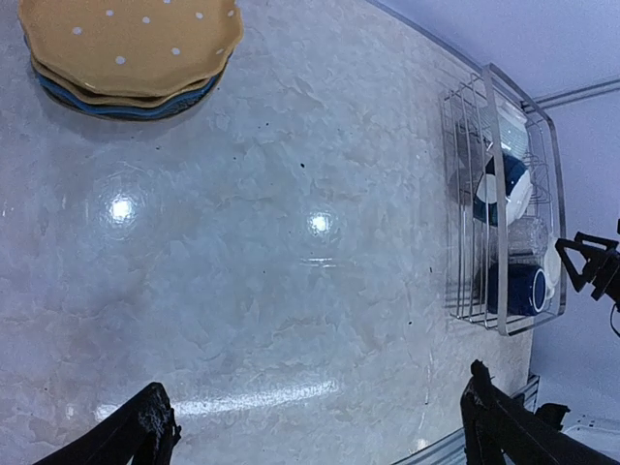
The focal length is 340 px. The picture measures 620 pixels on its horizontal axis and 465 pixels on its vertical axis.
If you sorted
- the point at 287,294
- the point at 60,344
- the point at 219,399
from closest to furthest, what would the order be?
the point at 60,344, the point at 219,399, the point at 287,294

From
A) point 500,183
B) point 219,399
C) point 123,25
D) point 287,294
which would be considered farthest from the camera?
point 500,183

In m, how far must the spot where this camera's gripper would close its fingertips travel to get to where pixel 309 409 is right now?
0.295

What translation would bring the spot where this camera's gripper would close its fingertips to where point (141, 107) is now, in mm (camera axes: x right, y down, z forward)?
(-129, -146, 130)

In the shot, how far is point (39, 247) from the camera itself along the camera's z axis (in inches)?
8.77

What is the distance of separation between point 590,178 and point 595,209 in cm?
7.9

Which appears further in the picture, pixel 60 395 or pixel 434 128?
pixel 434 128

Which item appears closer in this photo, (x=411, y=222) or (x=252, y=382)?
(x=252, y=382)

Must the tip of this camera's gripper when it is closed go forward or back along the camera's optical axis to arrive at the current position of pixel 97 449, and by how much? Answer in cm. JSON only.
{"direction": "back", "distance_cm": 3.8}

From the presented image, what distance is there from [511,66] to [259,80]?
61.7cm

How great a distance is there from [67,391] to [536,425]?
0.325 meters

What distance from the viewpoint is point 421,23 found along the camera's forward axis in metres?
0.528

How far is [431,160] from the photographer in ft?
1.604

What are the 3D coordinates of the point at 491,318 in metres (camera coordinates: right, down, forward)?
(0.335, 0.158, 0.564)

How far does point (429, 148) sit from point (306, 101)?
219 mm

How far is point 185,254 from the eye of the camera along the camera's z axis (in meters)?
0.294

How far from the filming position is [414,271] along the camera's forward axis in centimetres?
44.9

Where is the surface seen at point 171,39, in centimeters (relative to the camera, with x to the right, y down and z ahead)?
(-11.3, -15.8, 23.2)

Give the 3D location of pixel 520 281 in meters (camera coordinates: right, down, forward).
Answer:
(0.323, 0.075, 0.458)

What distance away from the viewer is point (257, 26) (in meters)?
0.345

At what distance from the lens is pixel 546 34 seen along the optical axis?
1.569ft

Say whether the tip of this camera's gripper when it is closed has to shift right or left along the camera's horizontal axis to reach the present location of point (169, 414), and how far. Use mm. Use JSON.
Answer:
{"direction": "left", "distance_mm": 48}

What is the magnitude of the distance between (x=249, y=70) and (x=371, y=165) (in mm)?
188

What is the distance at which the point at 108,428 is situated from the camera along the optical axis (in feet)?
0.211

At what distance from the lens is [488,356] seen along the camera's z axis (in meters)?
0.560

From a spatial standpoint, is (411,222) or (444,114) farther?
(444,114)

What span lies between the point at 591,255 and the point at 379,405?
0.353 m
